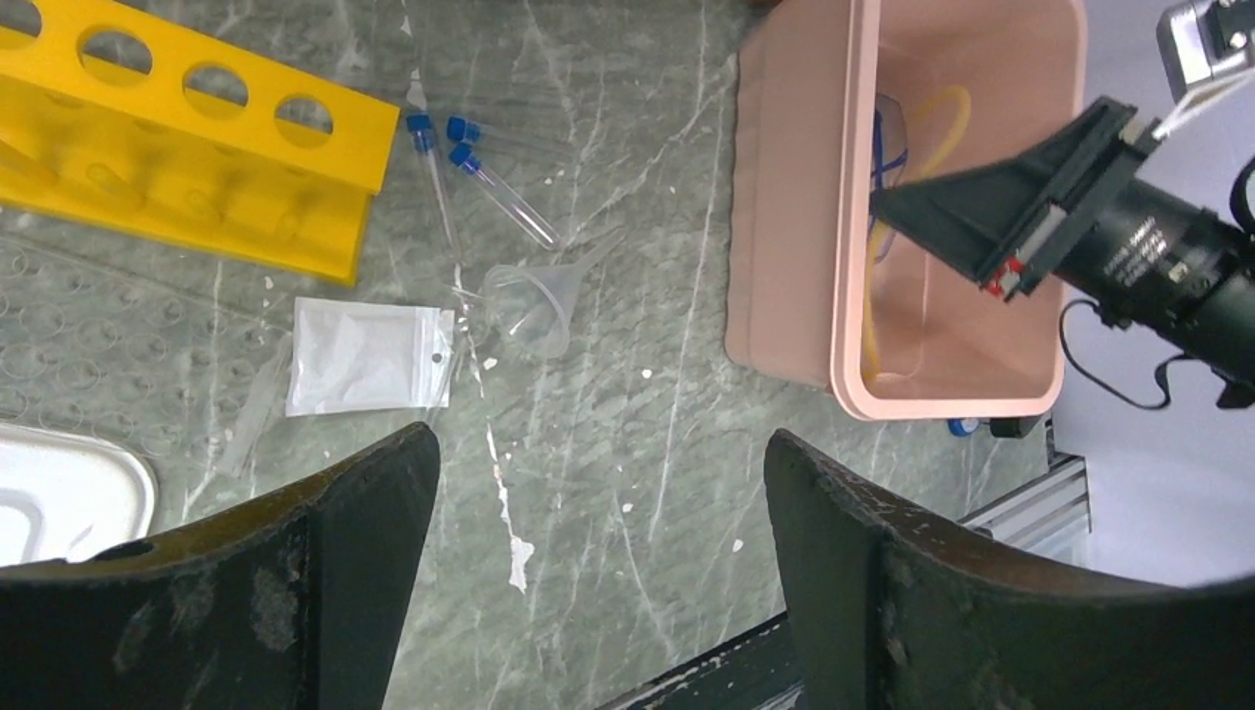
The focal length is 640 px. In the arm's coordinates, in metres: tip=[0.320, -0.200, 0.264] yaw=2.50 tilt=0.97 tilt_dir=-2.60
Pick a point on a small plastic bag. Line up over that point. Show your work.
Small plastic bag: pixel (372, 351)
Where the gripper would land: (405, 381)
Offset right in the image ≈ -0.019 m
Offset up in the image ≈ 0.017 m
Image right, in the arm's axes = (cos(yaw), sin(yaw)) = (cos(2.50), sin(2.50)) = (-0.801, 0.598)
Image up, in the arm's axes = (-sin(yaw), cos(yaw)) = (-0.598, -0.801)
Move = offset right * image right + offset up * image up = -0.019 * (-0.801, 0.598) + 0.017 * (-0.598, -0.801) = (0.005, -0.025) m
Target = tip + move = (0.320, -0.200) + (0.005, -0.025) = (0.325, -0.225) m
Length of the move = sqrt(0.005^2 + (-0.025)^2) = 0.025 m
Already lined up (within 0.02 m)? 0.025 >= 0.02, so no
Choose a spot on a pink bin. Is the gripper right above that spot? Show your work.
Pink bin: pixel (833, 51)
Where the gripper would land: (405, 381)
Offset right in the image ≈ 0.210 m
Offset up in the image ≈ 0.189 m
Image right, in the arm's axes = (cos(yaw), sin(yaw)) = (cos(2.50), sin(2.50)) = (-0.801, 0.598)
Image up, in the arm's axes = (-sin(yaw), cos(yaw)) = (-0.598, -0.801)
Move = offset right * image right + offset up * image up = 0.210 * (-0.801, 0.598) + 0.189 * (-0.598, -0.801) = (-0.281, -0.026) m
Target = tip + move = (0.320, -0.200) + (-0.281, -0.026) = (0.039, -0.226) m
Length of the move = sqrt((-0.281)^2 + (-0.026)^2) = 0.282 m
Lined up (within 0.02 m)? 0.282 >= 0.02, so no
